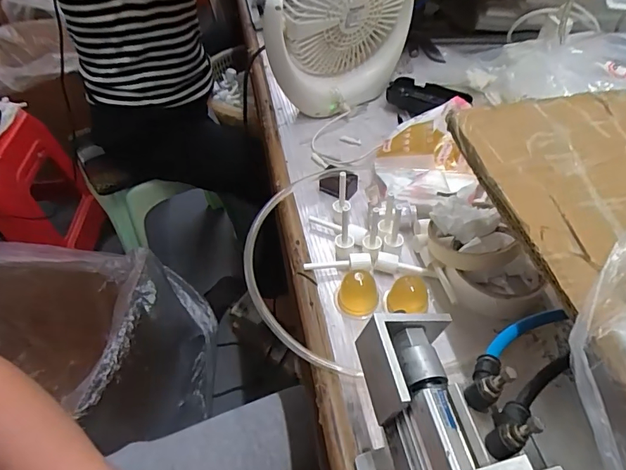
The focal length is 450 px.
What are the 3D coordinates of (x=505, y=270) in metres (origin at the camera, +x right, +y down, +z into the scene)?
(0.184, 0.034, 0.425)

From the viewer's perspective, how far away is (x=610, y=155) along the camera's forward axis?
0.321 metres

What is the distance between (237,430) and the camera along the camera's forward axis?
0.491 metres

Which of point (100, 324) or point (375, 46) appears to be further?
point (100, 324)

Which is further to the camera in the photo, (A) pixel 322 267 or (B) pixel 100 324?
(B) pixel 100 324

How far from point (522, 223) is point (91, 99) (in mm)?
826

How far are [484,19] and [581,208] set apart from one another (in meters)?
0.596

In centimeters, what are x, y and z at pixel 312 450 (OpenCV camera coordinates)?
(0.0, 23.6, 48.7)

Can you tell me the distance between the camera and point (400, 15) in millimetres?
573

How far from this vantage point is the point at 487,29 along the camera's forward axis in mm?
768

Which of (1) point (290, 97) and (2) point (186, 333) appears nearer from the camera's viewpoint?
(1) point (290, 97)

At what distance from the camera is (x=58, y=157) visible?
1.195 metres

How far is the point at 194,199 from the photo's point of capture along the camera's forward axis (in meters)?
1.396

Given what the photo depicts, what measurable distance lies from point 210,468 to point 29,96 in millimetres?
1176

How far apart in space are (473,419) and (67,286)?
79.4 centimetres

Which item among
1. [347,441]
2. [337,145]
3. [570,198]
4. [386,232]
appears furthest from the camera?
[337,145]

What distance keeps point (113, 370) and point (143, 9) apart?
0.596 metres

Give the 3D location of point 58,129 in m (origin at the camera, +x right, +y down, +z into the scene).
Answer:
(-0.684, -0.285, 1.199)

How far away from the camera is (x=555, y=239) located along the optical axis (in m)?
0.267

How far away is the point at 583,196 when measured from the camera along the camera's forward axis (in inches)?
11.52

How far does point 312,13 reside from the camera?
0.514 meters

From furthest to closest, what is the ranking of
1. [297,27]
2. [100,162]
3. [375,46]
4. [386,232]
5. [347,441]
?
[100,162], [375,46], [297,27], [386,232], [347,441]

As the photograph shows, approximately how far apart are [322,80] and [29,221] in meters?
0.848
